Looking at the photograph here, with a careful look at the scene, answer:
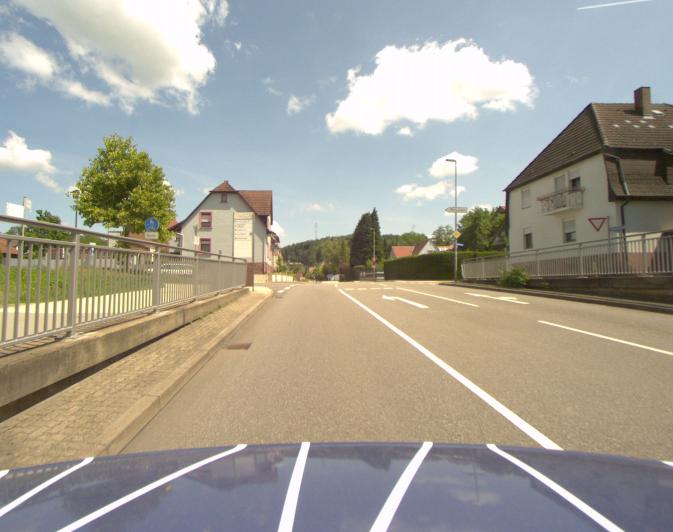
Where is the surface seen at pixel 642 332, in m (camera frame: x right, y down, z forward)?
(6.37, 1.41, 8.22)

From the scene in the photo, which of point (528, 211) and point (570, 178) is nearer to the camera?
point (570, 178)

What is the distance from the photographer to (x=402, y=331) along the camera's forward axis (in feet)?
28.6

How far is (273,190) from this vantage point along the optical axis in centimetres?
4280

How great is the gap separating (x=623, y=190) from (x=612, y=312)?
37.9ft

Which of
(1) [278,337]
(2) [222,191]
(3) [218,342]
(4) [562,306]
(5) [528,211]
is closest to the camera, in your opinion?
(3) [218,342]

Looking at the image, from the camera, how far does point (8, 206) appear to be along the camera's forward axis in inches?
574

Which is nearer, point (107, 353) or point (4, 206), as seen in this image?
point (107, 353)

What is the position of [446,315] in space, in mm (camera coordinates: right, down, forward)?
(3150, 1464, 10973)

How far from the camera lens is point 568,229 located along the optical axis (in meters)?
22.7

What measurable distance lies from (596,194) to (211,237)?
105 ft

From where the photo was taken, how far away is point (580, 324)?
9.38 meters

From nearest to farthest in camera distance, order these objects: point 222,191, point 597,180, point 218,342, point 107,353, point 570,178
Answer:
point 107,353, point 218,342, point 597,180, point 570,178, point 222,191

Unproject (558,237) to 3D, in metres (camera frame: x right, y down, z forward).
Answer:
(13.42, -1.77, 23.43)

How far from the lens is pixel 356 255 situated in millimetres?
75932

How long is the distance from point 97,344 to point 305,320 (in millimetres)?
6236

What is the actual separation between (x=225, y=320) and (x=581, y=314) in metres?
10.1

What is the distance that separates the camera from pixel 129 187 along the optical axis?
19604 mm

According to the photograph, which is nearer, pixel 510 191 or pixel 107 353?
pixel 107 353

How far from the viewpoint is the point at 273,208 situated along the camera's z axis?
4441 cm

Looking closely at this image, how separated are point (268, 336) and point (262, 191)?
36864 mm

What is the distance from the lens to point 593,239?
20819mm

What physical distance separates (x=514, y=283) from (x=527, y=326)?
31.8ft
